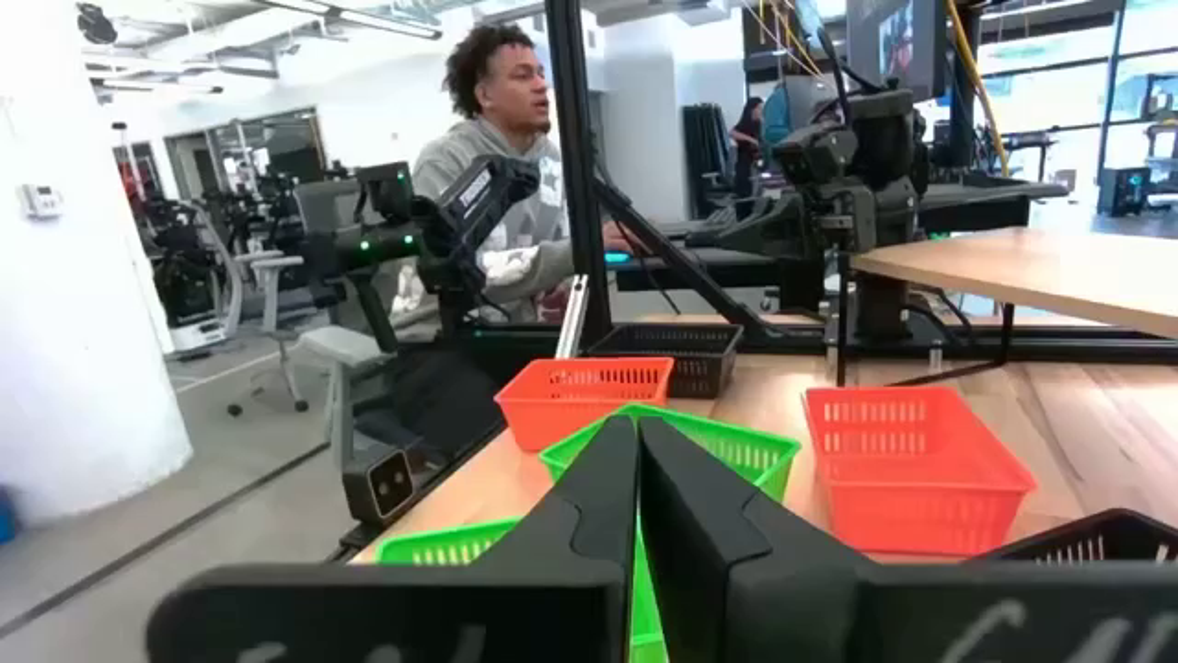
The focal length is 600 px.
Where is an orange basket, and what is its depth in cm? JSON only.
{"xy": [575, 406], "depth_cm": 53.6}
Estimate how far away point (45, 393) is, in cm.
183.9
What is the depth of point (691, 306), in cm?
100.8
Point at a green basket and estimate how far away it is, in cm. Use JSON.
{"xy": [451, 546], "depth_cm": 35.6}
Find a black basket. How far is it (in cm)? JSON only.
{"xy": [1118, 535], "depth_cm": 30.1}
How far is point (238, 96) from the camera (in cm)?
423.4
